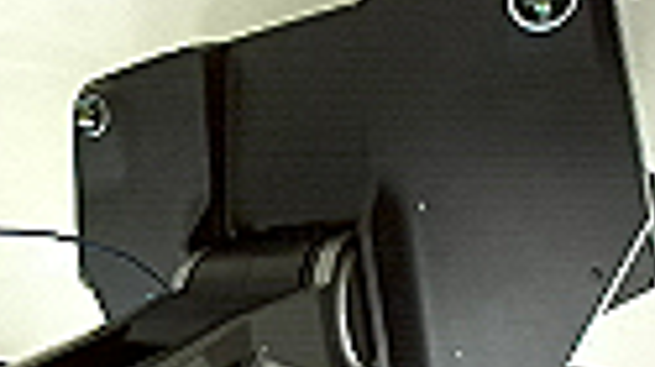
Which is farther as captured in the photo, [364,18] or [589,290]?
[364,18]

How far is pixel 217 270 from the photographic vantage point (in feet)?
1.417

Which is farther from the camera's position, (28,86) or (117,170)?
(28,86)

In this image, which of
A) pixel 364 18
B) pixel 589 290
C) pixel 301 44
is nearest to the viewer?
pixel 589 290

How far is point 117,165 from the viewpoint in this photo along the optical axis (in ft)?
1.985

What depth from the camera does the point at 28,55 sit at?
3.385 ft

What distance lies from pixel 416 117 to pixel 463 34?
85 millimetres

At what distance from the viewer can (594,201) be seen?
0.381m

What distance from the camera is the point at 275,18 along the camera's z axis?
0.800 m

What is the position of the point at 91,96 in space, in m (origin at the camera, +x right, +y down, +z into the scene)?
(-0.301, -0.111, 0.610)

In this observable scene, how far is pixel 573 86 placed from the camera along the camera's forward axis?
38.5 centimetres

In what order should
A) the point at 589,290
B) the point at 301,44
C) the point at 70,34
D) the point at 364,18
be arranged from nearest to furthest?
the point at 589,290 < the point at 364,18 < the point at 301,44 < the point at 70,34

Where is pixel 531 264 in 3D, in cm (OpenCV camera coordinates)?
(17.3, 6.9, 39.8)

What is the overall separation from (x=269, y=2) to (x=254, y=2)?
0.101 feet

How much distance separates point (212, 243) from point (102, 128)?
0.751 ft

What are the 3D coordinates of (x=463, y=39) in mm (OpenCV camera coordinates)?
(122, -129, 417)

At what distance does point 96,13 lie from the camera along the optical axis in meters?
0.946

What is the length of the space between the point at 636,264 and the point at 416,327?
0.615 feet

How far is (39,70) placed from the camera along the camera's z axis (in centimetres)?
102.2

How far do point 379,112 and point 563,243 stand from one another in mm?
195

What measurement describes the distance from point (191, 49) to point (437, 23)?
0.296 m

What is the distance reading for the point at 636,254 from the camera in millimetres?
371

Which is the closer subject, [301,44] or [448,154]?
[448,154]
